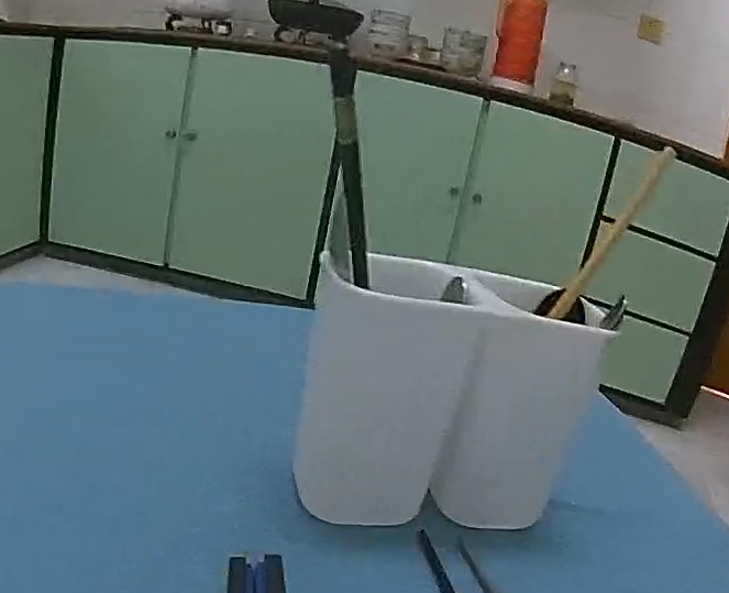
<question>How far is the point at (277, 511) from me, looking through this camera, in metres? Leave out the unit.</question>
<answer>0.32</answer>
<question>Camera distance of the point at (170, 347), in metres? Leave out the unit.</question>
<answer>0.46</answer>
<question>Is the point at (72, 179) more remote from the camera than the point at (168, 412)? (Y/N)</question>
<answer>Y</answer>
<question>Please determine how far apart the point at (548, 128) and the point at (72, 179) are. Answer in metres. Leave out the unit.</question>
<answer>1.44</answer>
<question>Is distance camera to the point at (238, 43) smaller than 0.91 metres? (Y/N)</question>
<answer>N</answer>
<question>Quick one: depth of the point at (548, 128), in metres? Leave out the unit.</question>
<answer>1.71</answer>
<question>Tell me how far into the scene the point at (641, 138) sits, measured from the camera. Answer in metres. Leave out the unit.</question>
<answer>1.67</answer>
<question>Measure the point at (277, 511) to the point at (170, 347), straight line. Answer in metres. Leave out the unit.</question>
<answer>0.19</answer>
